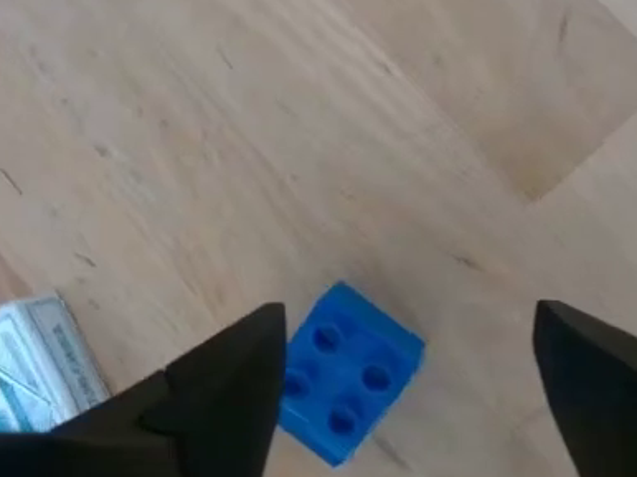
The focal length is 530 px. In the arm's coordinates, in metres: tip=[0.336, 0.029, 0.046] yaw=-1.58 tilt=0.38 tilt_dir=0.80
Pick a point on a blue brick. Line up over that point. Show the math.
Blue brick: pixel (347, 368)
Where the gripper would land: (435, 282)
Gap right in the image ≈ -0.019 m
Gap up in the image ≈ -0.017 m
Image right, in the arm's axes = (cos(yaw), sin(yaw)) = (cos(-1.58), sin(-1.58)) = (-0.009, -1.000)
Image up, in the arm's axes = (-sin(yaw), cos(yaw)) = (1.000, -0.009)
Move = gap right × image right + gap up × image up = -0.019 × (-0.009, -1.000) + (-0.017) × (1.000, -0.009) = (-0.017, 0.019) m
Goal = tip + move = (0.336, 0.029) + (-0.017, 0.019) = (0.319, 0.048) m
Distance to move = √((-0.017)² + 0.019²) = 0.025 m
Lined up to begin with (within 0.02 m)? 0.025 ≥ 0.02, so no
